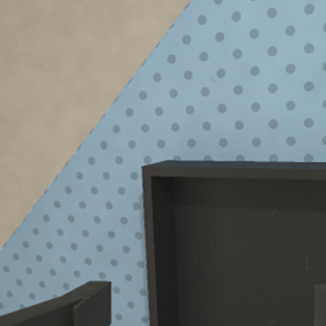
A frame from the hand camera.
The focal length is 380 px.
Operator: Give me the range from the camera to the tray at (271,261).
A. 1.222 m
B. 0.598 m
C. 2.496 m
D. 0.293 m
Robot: D.
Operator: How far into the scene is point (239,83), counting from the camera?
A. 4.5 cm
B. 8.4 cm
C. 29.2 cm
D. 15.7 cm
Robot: C.
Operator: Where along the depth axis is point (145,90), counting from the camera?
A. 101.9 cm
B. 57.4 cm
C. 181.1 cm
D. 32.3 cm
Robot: D.
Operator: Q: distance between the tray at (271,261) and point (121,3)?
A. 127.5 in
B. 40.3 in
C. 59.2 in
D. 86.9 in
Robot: B.
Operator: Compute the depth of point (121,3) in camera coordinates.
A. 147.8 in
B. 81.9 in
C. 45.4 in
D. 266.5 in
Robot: C.
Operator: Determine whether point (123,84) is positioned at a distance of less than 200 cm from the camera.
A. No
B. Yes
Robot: B.
